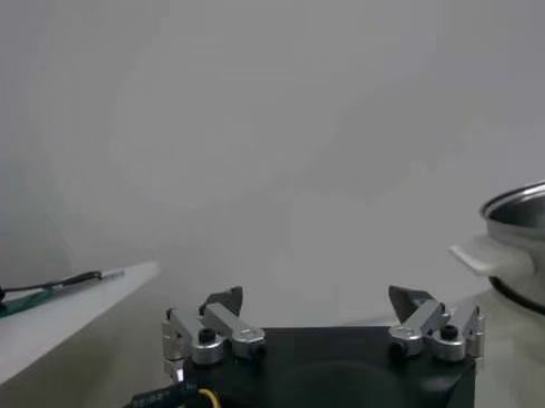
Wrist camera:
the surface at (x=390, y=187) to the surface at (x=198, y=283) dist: 39.5 centimeters
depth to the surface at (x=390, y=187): 63.0 centimeters
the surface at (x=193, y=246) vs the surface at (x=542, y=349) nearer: the surface at (x=542, y=349)
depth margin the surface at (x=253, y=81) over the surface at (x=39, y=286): 8.6 centimeters
